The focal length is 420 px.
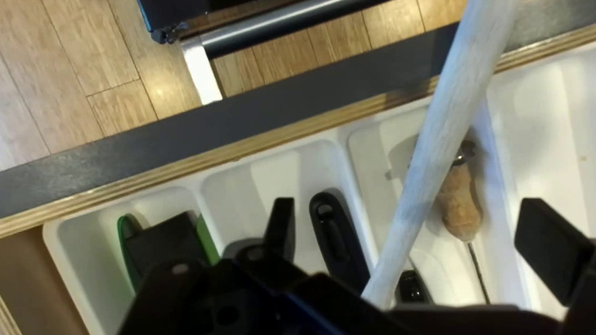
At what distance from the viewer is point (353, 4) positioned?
205 millimetres

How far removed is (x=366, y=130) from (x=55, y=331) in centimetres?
23.0

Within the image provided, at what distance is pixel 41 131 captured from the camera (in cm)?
106.7

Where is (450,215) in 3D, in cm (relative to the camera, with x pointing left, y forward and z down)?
(-10.5, 28.1, 3.3)

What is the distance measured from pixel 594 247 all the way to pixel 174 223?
0.808ft

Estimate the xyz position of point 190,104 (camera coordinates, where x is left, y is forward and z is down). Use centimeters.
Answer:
(26.7, 106.4, -15.9)

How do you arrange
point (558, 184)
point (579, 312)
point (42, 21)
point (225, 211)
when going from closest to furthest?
point (579, 312) < point (225, 211) < point (558, 184) < point (42, 21)

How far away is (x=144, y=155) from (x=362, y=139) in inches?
6.07

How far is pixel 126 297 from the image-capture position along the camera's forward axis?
30.2 centimetres

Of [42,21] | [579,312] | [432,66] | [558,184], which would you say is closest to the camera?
[579,312]

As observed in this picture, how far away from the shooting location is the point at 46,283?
0.854ft

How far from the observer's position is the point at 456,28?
17.2cm

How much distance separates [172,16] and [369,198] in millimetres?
730

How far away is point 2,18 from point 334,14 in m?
1.09

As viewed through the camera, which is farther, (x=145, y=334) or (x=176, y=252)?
(x=176, y=252)

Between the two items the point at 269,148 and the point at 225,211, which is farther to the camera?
the point at 225,211

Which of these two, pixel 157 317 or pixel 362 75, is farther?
pixel 362 75

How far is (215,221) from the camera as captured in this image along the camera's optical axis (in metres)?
0.26

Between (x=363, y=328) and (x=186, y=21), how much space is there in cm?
91.1

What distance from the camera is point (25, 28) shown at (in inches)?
39.70

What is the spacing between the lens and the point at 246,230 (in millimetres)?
300

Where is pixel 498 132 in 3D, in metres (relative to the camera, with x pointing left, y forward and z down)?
(-0.125, 0.252, -0.022)

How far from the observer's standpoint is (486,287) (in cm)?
31.1
